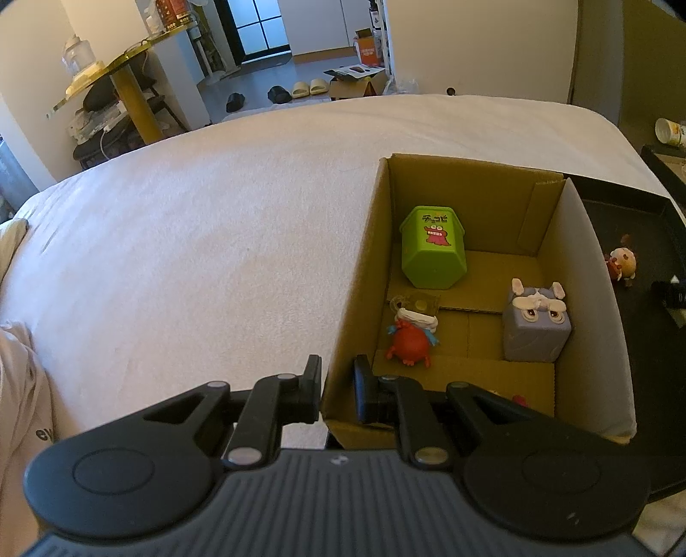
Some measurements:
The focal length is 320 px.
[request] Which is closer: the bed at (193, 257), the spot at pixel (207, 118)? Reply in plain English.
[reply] Looks like the bed at (193, 257).
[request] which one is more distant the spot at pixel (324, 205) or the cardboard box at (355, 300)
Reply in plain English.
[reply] Farther: the spot at pixel (324, 205)
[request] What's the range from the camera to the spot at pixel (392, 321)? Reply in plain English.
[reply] The depth is 23 cm.
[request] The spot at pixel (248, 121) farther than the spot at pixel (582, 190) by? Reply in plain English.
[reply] Around 25 cm, I think.
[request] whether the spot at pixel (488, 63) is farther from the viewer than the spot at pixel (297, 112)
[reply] yes
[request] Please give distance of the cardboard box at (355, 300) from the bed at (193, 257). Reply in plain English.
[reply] Just about 26 cm.
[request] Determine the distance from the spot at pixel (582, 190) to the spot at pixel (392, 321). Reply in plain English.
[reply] Looks like 30 cm.
